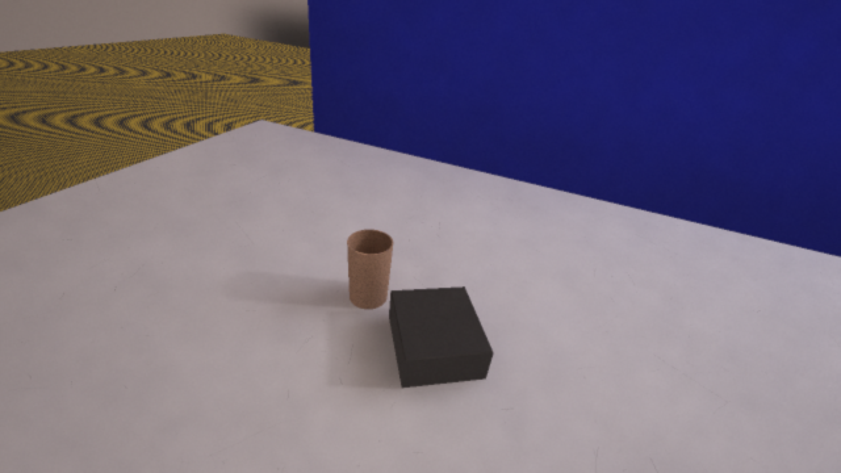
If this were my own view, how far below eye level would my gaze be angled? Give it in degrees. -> Roughly 33°.
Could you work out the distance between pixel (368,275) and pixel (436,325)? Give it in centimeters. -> Roughly 6.8 centimetres.
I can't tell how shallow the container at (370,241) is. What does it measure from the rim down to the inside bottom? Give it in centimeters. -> Roughly 5.1 centimetres.
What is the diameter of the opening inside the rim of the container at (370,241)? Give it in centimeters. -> Roughly 3.4 centimetres.
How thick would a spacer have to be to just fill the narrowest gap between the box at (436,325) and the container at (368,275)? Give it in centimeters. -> Roughly 1.3 centimetres.
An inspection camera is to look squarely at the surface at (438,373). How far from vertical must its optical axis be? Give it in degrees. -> Roughly 90°.
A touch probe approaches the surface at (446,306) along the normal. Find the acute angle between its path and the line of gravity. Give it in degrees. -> Roughly 0°.
